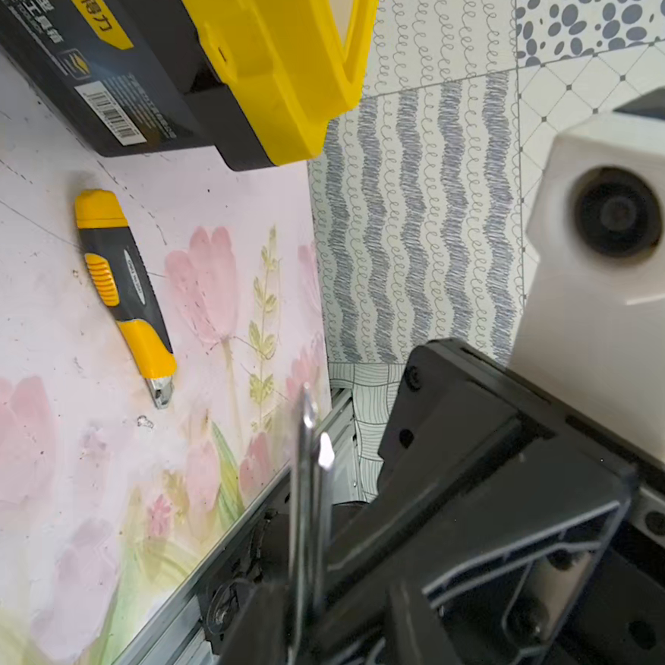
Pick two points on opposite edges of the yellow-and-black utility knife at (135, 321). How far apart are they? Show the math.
Real size ≈ 15.8 cm
Opposite edges: (86, 190), (167, 405)
Size in the image = √((167 − 86)² + (405 − 190)²) = 230 px
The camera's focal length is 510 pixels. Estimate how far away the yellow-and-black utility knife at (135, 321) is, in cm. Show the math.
Distance = focal length × real size / size in the image = 510 × 15.8 / 230 = 35.0 cm
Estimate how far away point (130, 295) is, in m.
0.338
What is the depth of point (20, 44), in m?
0.268
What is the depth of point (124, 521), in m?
0.358
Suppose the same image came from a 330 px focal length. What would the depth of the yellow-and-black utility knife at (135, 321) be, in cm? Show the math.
Distance = focal length × real size / size in the image = 330 × 15.8 / 230 = 22.7 cm
